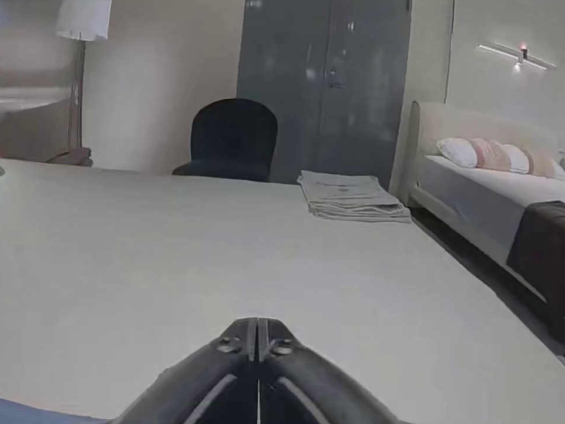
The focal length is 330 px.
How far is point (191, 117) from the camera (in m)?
2.640
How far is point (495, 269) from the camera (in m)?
1.562
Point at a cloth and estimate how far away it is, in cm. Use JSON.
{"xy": [357, 199], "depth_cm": 99.4}
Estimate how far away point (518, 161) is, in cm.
226.1
